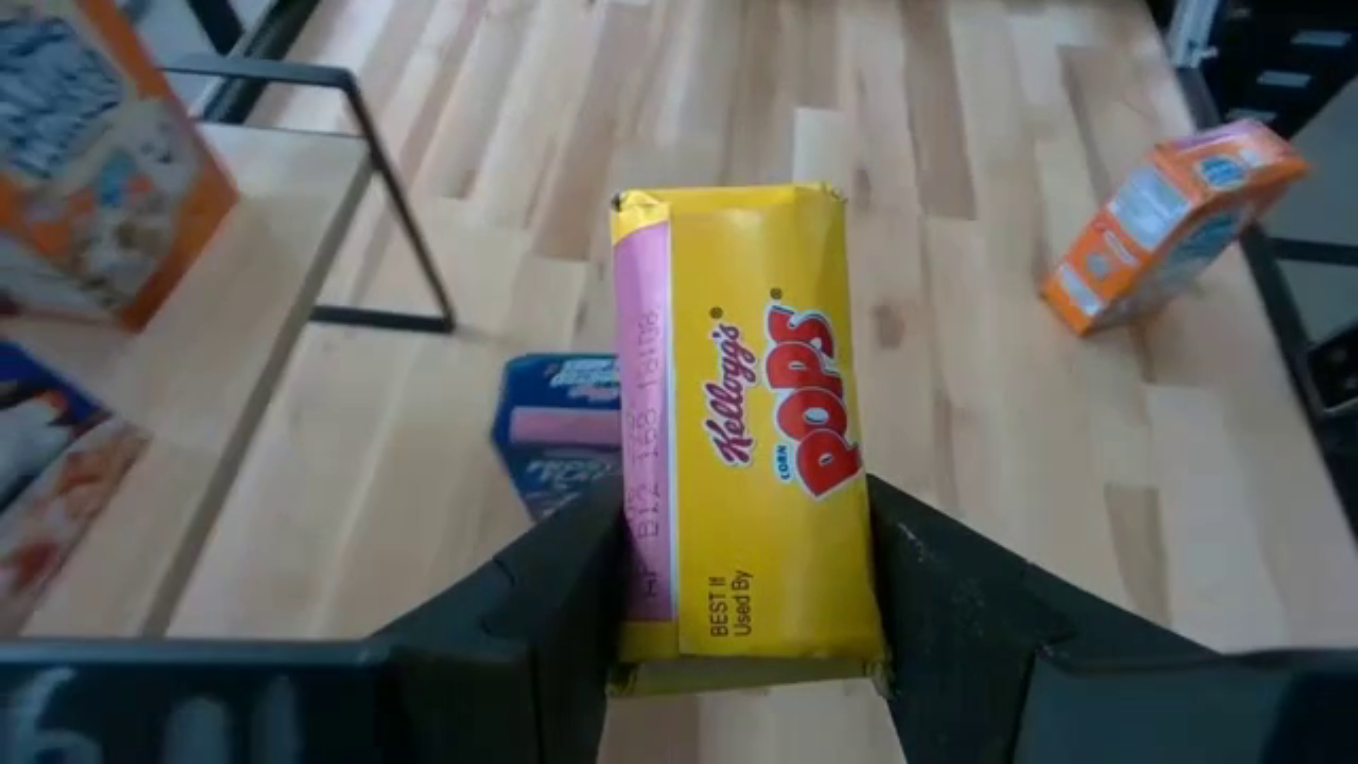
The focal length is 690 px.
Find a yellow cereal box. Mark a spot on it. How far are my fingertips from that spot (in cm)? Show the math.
Where the fingertips would meet: at (747, 508), depth ≈ 11.0 cm
Yellow cereal box: at (752, 605), depth ≈ 8.2 cm
Forward = object depth − fingertip depth = 8.2 − 11.0 = -2.8 cm
Right of the fingertips ≈ -0.2 cm
Down from the fingertips ≈ 0.7 cm
Distance = √(forward² + right² + down²) = √((-2.8)² + (-0.2)² + 0.7²) = 2.9 cm
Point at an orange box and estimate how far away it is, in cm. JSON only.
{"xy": [1210, 179], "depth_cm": 33.5}
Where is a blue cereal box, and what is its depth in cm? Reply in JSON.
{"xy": [559, 414], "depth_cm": 25.7}
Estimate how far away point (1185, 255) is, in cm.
37.8
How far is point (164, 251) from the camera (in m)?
0.245
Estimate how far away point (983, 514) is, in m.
0.378
